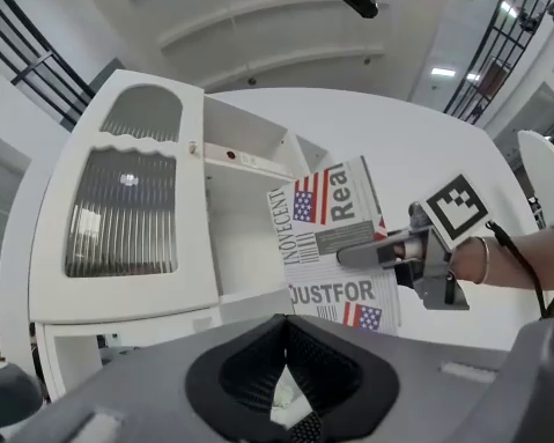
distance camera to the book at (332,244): 26.0 cm.
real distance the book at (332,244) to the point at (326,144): 111.6 cm.
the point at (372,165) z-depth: 104.4 cm.
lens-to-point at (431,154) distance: 103.7 cm.
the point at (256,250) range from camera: 66.3 cm.
